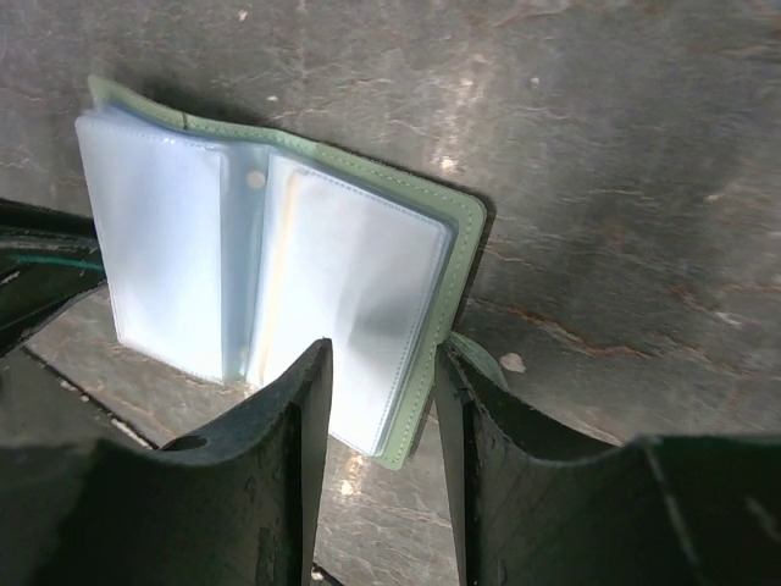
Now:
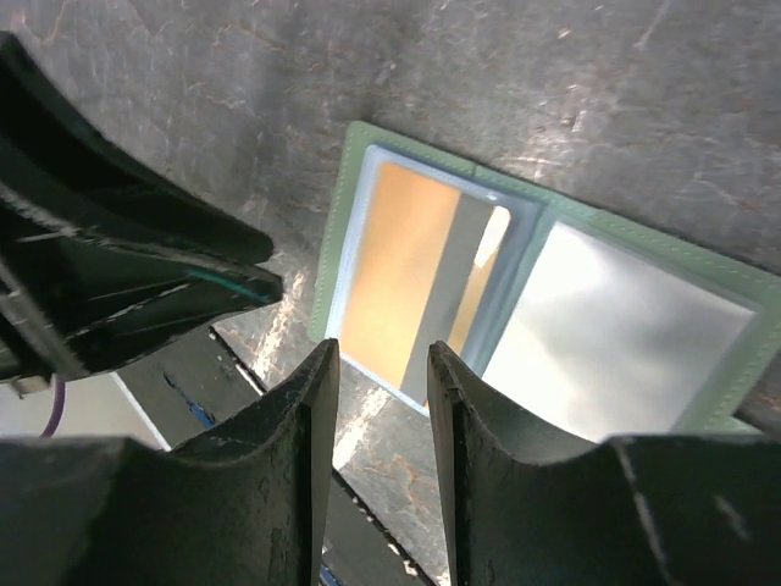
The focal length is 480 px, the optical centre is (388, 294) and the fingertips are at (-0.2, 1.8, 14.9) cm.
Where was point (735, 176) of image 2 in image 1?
[413, 108]
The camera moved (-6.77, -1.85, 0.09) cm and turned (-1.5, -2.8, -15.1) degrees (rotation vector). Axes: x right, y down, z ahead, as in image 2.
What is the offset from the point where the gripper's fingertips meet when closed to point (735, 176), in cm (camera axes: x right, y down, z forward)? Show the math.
Same point in image 1: (413, 108)
Lens distortion: small
Without the rotation = (413, 108) rotated by (1.5, 2.8, 15.1) degrees = (487, 109)
Disparity in x = 487 − 735 = -248 px
Pixels from centre = 487 − 388 = 99 px
Depth = (focal length × move right − pixels from centre × move ahead) / disparity = (480 × (-6.77) − 99 × 0.09) / (-248) = (-3249.6 − 8.91) / (-248) = -3258.51 / (-248) = 13.1 cm
Right of the camera ≈ 9.6 cm
Down from the camera ≈ -3.3 cm
From the fingertips = (right, down, depth) − fingertips = (9.6, -3.3, 13.1) − (-0.2, 1.8, 14.9) = (9.8, -5.1, -1.8) cm
If I closed now, would that point be between the fingertips? no
